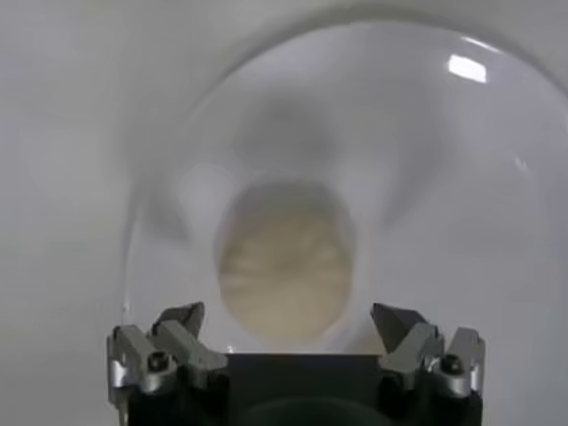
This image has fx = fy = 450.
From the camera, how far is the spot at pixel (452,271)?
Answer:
296 mm
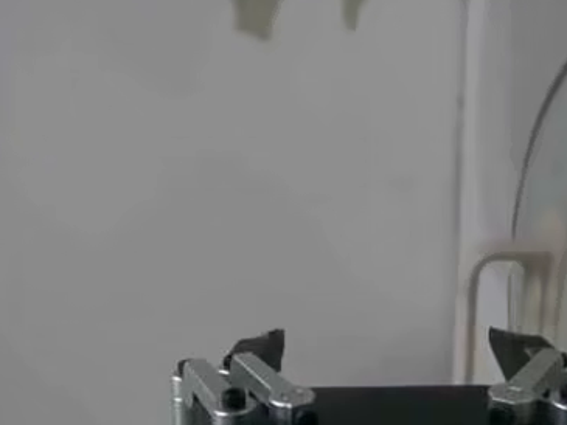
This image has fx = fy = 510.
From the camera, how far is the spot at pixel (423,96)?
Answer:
622 mm
